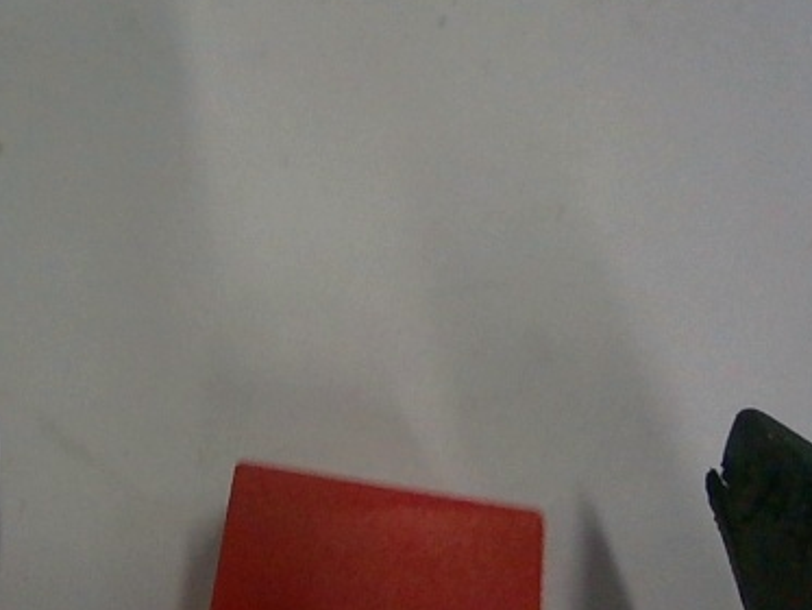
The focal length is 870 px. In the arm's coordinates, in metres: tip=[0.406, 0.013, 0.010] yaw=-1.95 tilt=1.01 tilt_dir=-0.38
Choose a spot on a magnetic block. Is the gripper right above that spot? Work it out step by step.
Magnetic block: at (364, 606)
Where the gripper would land: (340, 473)
Offset right in the picture ≈ -0.001 m
Offset up in the picture ≈ -0.020 m
Picture right, in the arm's axes = (cos(yaw), sin(yaw)) = (cos(-1.95), sin(-1.95)) = (-0.370, -0.929)
Picture up, in the arm's axes = (-sin(yaw), cos(yaw)) = (0.929, -0.370)
Move = offset right · picture right + offset up · picture up = -0.001 · (-0.370, -0.929) + (-0.020) · (0.929, -0.370) = (-0.018, 0.008) m
Goal = tip + move = (0.406, 0.013) + (-0.018, 0.008) = (0.388, 0.021) m
Length of the move = √((-0.018)² + 0.008²) = 0.01970 m
Lined up (within 0.02 m)? 0.01970 < 0.02, so yes
